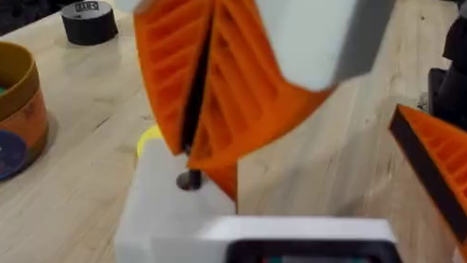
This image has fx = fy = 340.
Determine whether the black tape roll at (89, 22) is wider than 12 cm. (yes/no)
no
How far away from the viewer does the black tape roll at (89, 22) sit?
approximately 57.1 cm
